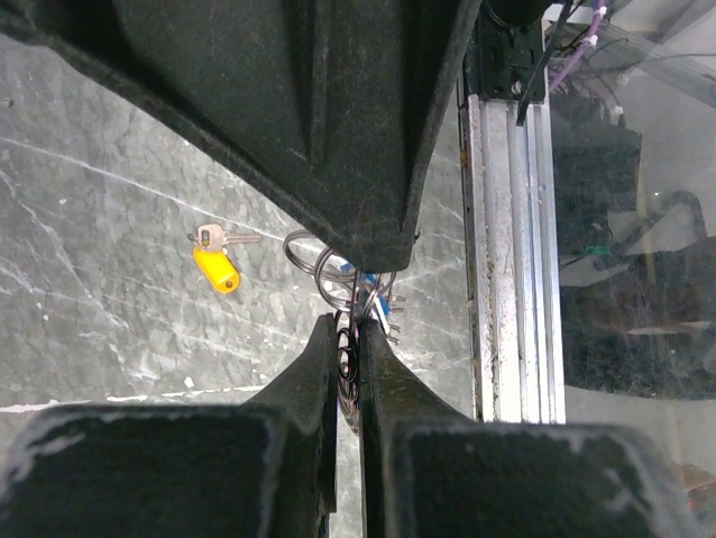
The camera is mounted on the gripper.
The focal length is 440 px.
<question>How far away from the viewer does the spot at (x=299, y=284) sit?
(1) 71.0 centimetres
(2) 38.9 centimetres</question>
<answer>2</answer>
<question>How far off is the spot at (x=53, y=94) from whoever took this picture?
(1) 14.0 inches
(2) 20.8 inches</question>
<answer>1</answer>
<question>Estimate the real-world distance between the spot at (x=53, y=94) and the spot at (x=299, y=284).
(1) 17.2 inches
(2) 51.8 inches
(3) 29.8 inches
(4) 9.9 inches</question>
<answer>4</answer>
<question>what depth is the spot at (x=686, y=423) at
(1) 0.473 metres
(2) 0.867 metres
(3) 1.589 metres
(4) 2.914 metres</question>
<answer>1</answer>
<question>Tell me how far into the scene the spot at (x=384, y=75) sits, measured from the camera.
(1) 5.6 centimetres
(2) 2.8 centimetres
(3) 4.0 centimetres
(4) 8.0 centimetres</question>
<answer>4</answer>
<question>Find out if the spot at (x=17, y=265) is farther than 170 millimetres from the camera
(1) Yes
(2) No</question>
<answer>1</answer>
